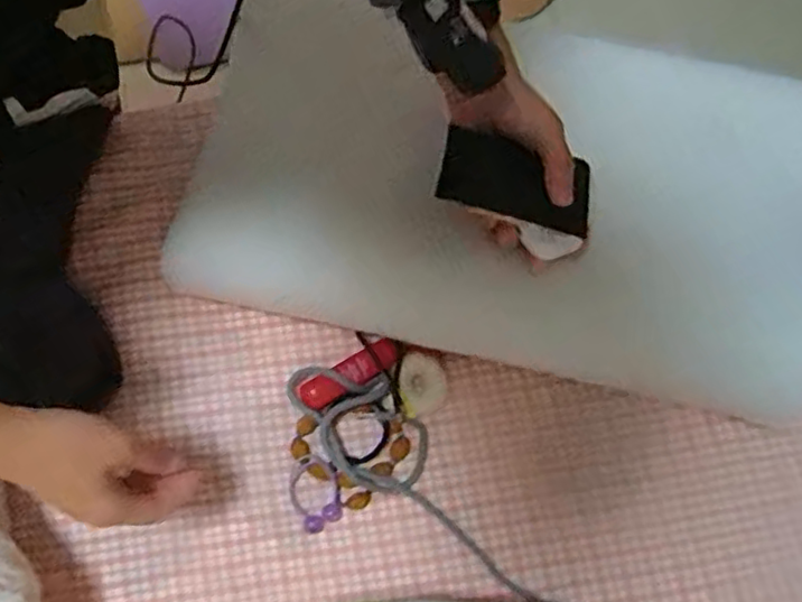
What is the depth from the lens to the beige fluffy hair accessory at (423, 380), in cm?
57.7
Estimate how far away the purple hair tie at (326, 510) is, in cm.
57.1
